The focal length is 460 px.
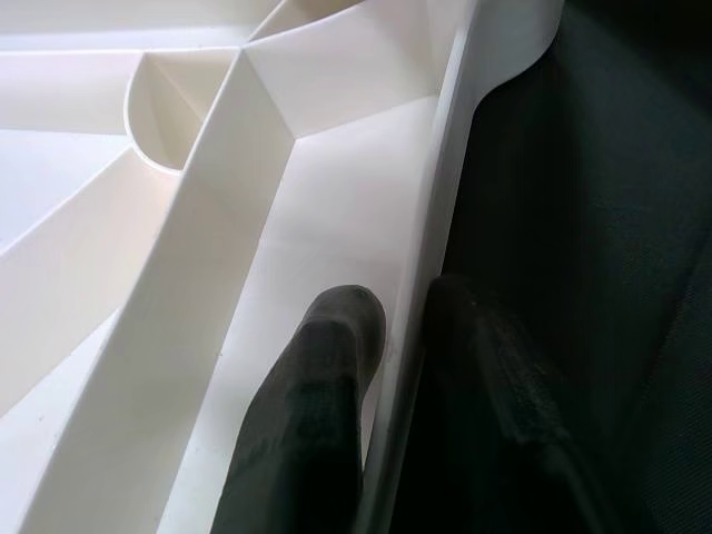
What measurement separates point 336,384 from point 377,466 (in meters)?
0.019

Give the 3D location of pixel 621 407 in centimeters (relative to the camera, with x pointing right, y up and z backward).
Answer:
(6.0, -3.2, -10.3)

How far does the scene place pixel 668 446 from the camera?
0.310 ft

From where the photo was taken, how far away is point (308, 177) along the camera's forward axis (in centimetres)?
16.0

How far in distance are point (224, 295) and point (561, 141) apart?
118 mm

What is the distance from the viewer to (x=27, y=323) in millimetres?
142

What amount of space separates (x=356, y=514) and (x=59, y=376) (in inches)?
5.08

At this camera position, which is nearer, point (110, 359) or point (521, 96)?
point (110, 359)

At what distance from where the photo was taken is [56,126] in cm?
20.7

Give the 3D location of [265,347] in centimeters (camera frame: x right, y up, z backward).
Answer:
(-2.8, -2.4, -13.4)

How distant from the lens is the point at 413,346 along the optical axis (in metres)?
0.086

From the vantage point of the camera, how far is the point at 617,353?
10.9 cm

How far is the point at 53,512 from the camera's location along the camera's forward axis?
89 millimetres

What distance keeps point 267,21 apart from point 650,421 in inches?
6.75

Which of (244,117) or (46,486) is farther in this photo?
(244,117)

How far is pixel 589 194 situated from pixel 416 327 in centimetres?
8.1

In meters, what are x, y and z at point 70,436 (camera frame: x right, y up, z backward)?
(-0.059, -0.035, -0.092)

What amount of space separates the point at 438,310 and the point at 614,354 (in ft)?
0.176

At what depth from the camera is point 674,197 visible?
126 millimetres

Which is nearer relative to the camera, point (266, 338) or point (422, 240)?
point (422, 240)

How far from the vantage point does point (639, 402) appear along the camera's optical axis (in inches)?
4.01
